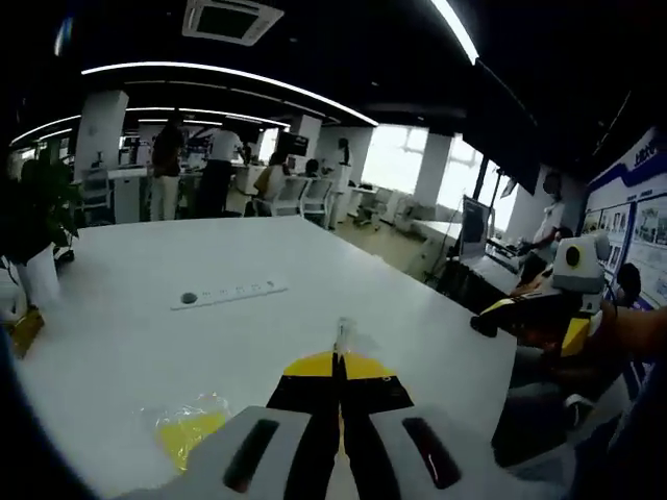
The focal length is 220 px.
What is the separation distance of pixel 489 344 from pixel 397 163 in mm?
5245

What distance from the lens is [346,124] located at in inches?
229.52

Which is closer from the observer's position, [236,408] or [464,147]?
[236,408]

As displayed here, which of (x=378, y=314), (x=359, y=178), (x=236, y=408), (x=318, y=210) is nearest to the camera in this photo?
(x=236, y=408)

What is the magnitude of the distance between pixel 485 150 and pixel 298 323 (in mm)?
783

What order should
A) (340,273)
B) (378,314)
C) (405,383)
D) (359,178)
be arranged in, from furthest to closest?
(359,178) → (340,273) → (378,314) → (405,383)

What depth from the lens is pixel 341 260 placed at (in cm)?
78.9

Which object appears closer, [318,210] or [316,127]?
[318,210]

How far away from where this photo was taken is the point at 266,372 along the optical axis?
0.982 ft

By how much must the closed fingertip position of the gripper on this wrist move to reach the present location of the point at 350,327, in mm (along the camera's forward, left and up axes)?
(332, -30, -117)

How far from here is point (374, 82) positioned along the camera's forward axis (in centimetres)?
270.0

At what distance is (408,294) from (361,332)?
0.886ft

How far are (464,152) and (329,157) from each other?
3.901 m

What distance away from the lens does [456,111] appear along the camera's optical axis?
3.141m

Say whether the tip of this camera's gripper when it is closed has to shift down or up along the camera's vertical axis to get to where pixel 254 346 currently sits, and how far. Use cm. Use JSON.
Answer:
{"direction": "down", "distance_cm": 11.9}

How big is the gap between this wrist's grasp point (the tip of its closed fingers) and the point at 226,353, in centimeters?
28.8

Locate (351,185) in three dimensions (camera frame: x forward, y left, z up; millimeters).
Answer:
(4763, -306, 1425)

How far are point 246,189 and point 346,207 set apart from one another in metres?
2.824

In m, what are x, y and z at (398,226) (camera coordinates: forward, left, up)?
(4.788, -1.354, 0.525)

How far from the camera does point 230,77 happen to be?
3277 millimetres

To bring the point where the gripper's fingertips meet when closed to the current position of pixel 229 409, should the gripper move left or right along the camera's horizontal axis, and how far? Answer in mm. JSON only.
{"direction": "left", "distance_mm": 145}

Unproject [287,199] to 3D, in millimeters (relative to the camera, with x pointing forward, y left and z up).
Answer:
(2496, 595, 593)

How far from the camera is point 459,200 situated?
13.745 ft

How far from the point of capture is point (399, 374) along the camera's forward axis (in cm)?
34.9

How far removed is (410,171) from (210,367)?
5.350m

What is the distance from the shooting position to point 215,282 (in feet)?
1.576

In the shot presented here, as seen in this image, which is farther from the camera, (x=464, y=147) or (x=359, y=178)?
(x=359, y=178)
